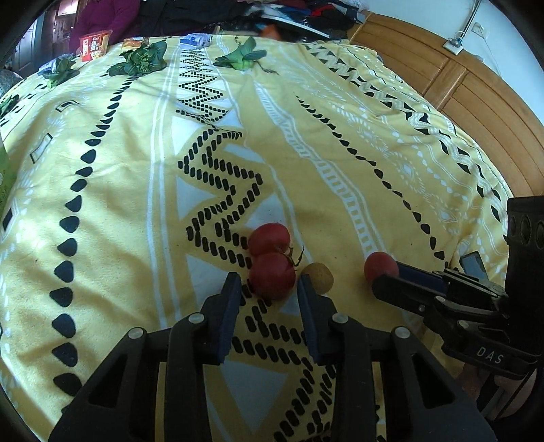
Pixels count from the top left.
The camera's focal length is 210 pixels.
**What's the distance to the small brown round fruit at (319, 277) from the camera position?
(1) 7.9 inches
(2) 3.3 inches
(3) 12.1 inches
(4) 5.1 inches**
4

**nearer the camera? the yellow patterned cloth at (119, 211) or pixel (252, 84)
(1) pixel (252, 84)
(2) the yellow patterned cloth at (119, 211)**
2

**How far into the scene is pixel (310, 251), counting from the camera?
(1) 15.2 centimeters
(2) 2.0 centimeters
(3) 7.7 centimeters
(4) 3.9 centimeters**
1

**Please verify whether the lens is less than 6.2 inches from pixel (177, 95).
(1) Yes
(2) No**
2

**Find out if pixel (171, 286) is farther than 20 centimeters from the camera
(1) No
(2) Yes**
1

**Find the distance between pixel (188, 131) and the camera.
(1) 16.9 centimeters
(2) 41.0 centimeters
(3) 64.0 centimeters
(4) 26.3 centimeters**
1

